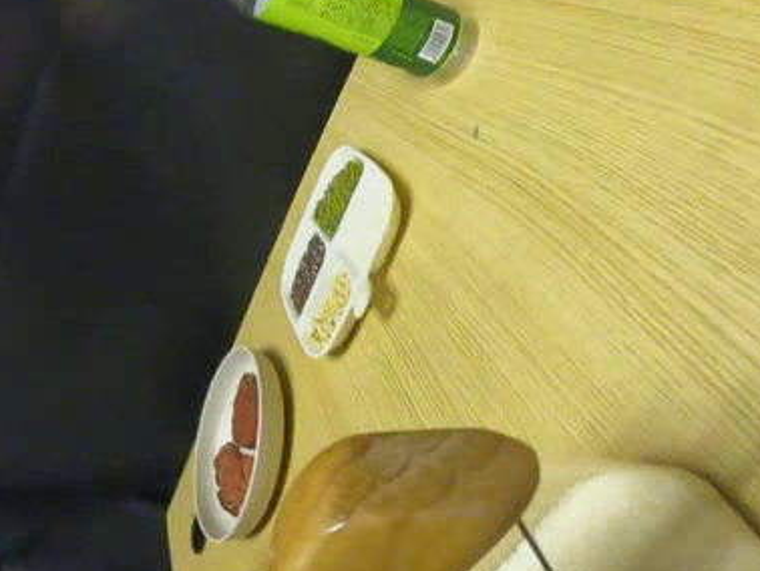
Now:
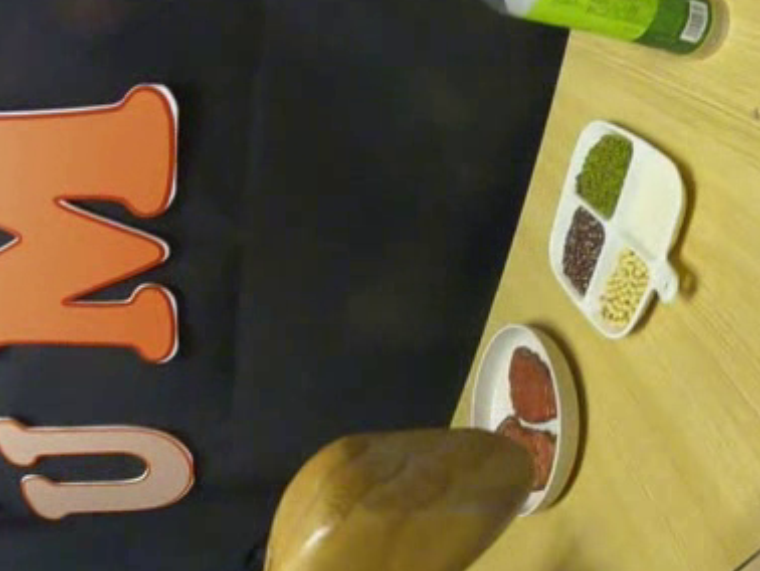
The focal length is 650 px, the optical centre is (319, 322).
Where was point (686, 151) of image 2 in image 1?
[408, 172]
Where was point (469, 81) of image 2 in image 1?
[249, 106]
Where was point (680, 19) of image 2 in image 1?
[420, 35]
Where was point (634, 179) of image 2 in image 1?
[358, 201]
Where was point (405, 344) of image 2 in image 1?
[139, 358]
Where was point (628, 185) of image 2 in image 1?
[352, 207]
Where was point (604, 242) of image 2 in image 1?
[324, 264]
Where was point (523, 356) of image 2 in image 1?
[247, 382]
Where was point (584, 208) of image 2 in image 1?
[317, 233]
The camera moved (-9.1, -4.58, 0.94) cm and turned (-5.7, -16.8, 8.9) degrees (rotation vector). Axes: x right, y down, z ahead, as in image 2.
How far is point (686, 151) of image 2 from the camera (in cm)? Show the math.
Match in image 1: (408, 172)
Lens distortion: too large to triangulate
Estimated depth ~ 40.0 cm
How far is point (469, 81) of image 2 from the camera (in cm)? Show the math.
Match in image 1: (249, 106)
Lens distortion: too large to triangulate
Estimated depth ~ 59.4 cm
